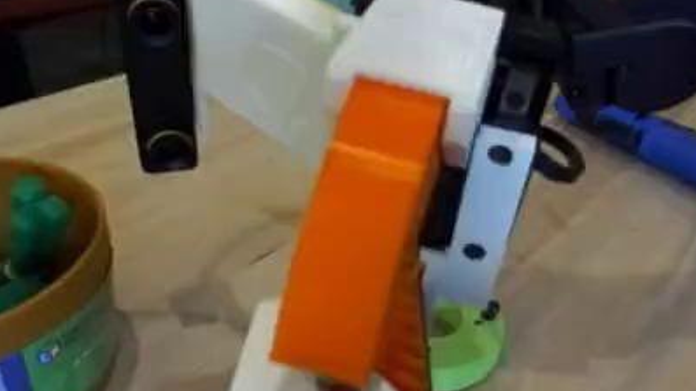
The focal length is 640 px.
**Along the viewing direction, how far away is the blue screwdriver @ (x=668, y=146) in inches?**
20.5

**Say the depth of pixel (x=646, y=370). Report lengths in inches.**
14.0

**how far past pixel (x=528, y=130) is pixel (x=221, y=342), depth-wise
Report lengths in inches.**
7.0

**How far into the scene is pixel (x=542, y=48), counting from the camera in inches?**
7.6

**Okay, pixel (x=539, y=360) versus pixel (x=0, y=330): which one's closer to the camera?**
pixel (x=0, y=330)

